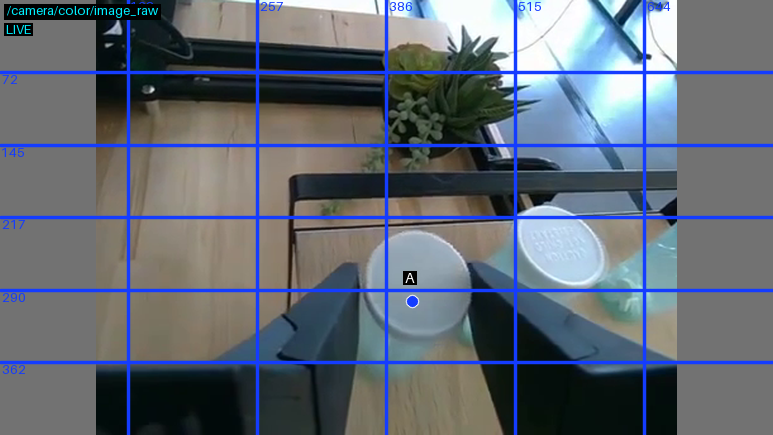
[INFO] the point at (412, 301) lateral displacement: 3 mm left
